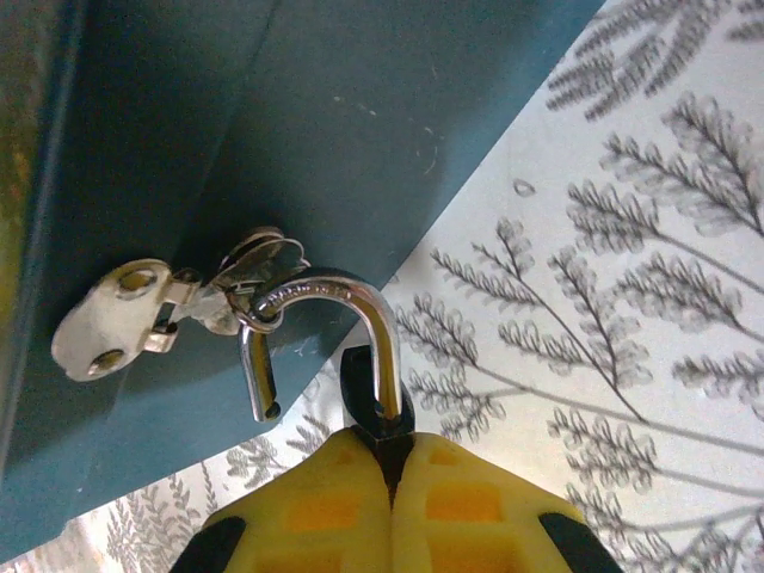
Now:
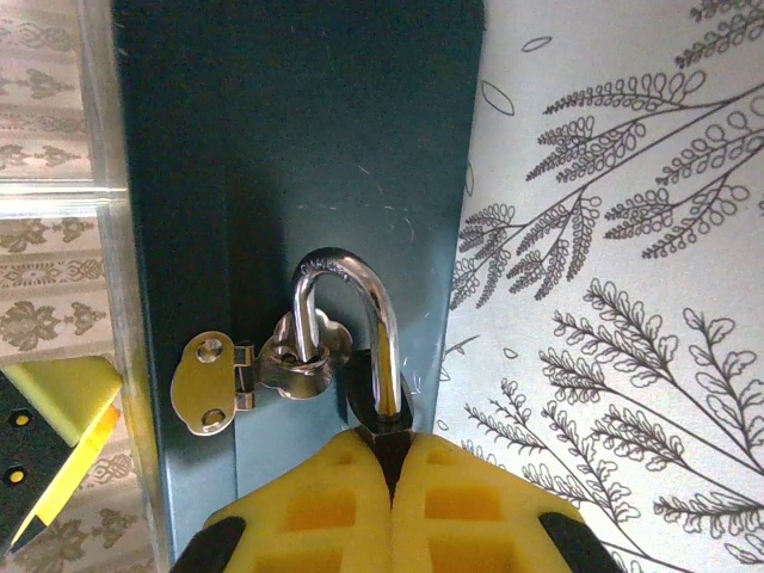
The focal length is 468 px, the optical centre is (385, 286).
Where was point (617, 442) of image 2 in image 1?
[650, 298]
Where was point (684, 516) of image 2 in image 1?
[711, 378]
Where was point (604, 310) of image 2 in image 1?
[689, 137]
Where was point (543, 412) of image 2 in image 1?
[552, 261]
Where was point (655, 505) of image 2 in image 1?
[677, 367]
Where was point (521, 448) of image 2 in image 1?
[504, 304]
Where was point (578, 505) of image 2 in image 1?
[567, 369]
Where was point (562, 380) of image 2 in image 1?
[594, 223]
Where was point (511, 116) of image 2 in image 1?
out of view
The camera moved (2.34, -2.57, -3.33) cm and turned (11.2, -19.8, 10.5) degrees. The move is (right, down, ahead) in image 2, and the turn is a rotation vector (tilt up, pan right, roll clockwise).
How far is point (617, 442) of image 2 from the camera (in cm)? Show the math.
Match in image 1: (650, 298)
Lens distortion: small
With the camera's turn undone = (650, 298) rotated by (-11.2, 19.8, -10.5) degrees = (943, 326)
Parallax in x = 943 - 617 = 326 px
Pixels from centre = 943 - 385 = 558 px
Depth = (focal length * move right - pixels from centre * move ahead) / parallax = (468 * 2.34 - 558 * (-3.33)) / 326 = (1095.12 - (-1858.14)) / 326 = 2953.26 / 326 = 9.1 cm
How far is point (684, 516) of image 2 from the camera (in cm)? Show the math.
Match in image 1: (711, 378)
Lens distortion: small
With the camera's turn undone = (711, 378) rotated by (-11.2, 19.8, -10.5) degrees = (1114, 429)
Parallax in x = 1114 - 684 = 430 px
Pixels from centre = 1114 - 385 = 729 px
Depth = (focal length * move right - pixels from centre * move ahead) / parallax = (468 * 2.34 - 729 * (-3.33)) / 430 = (1095.12 - (-2427.57)) / 430 = 3522.69 / 430 = 8.2 cm
